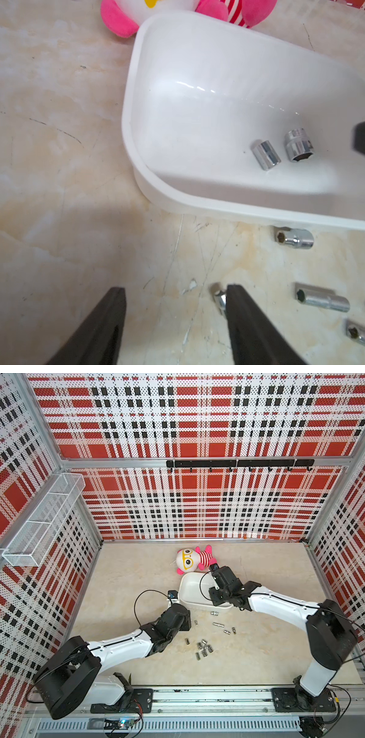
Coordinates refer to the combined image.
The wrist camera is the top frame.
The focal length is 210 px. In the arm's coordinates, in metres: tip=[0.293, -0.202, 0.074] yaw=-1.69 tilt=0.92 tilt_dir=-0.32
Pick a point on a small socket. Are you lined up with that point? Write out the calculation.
Small socket: pixel (219, 298)
Where the gripper would land if lowered vertically: (152, 290)
Gap right in the image ≈ 0.054 m
Gap up in the image ≈ -0.006 m
Image right, in the arm's axes = (cos(yaw), sin(yaw)) = (cos(-1.69), sin(-1.69)) = (-0.119, -0.993)
Image up, in the arm's axes = (-sin(yaw), cos(yaw)) = (0.993, -0.119)
Move = gap right × image right + gap up × image up = 0.054 × (-0.119, -0.993) + (-0.006) × (0.993, -0.119) = (-0.012, -0.053) m
New position = tip + move = (0.293, -0.202) + (-0.012, -0.053) = (0.281, -0.255) m
Length of the move = √((-0.012)² + (-0.053)²) = 0.054 m
Lined up (within 0.02 m)? 0.054 ≥ 0.02, so no
